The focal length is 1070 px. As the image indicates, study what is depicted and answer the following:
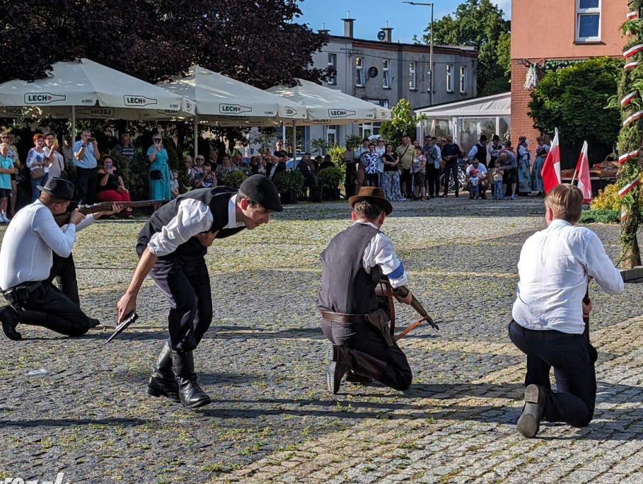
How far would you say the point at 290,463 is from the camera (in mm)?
5596

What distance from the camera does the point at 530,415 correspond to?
593cm

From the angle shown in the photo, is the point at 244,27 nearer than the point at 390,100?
Yes

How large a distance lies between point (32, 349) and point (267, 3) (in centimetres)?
2524

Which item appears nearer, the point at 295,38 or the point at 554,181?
the point at 554,181

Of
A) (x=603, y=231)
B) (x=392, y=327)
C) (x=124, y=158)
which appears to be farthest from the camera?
(x=124, y=158)

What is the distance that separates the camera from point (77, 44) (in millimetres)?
25109

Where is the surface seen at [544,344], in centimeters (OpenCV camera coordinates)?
(127, 58, 609)

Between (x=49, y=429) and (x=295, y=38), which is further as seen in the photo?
(x=295, y=38)

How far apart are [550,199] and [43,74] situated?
1829cm

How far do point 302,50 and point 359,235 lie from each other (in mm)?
25731

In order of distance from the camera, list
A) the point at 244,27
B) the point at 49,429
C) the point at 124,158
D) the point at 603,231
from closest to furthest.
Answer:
the point at 49,429, the point at 603,231, the point at 124,158, the point at 244,27

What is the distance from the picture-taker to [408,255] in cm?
1546

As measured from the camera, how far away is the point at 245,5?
102 feet

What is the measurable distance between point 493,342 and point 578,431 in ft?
9.21

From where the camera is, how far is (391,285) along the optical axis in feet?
23.1

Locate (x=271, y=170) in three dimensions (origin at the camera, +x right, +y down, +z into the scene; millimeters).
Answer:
(-1327, -1878, 28276)

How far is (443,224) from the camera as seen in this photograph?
69.6 feet

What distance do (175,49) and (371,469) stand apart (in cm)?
2308

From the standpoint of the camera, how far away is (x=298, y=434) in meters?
6.16

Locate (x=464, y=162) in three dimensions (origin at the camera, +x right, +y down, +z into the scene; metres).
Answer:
(4.56, -2.54, 34.16)

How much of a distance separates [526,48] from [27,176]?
21740mm

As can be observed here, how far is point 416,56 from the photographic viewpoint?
76.3m
